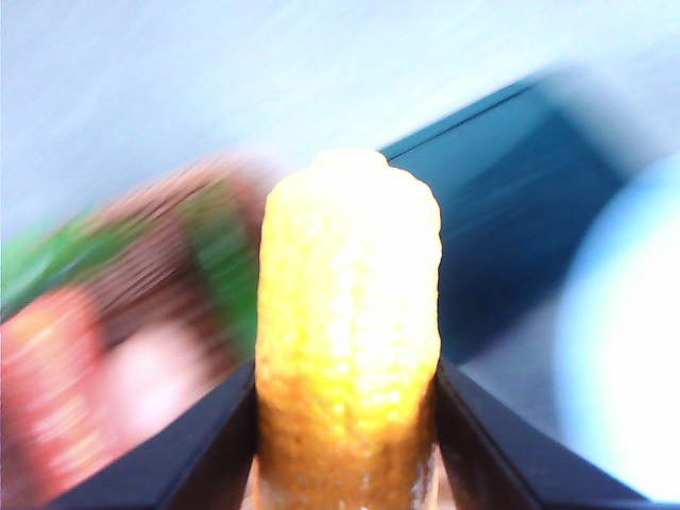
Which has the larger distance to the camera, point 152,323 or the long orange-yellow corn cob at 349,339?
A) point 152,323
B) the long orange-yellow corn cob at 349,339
A)
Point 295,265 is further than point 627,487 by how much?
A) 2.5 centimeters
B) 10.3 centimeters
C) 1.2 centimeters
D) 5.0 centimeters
A)
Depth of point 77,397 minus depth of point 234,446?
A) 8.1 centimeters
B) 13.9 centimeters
B)
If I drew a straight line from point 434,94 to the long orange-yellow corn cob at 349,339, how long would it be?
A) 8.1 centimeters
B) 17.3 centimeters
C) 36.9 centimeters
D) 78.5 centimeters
C)
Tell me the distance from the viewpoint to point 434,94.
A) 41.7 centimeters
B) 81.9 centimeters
A)
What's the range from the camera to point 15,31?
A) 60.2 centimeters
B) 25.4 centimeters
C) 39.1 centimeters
C)
